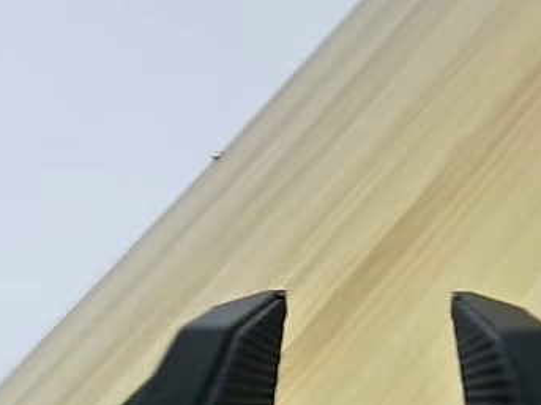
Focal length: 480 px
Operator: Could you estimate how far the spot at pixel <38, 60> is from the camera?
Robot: 63.7 cm
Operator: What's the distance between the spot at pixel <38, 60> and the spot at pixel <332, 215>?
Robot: 43.1 cm
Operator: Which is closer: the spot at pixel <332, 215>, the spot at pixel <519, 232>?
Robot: the spot at pixel <519, 232>
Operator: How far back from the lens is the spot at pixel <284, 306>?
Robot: 9.3 cm
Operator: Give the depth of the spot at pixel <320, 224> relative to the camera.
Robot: 40.3 cm
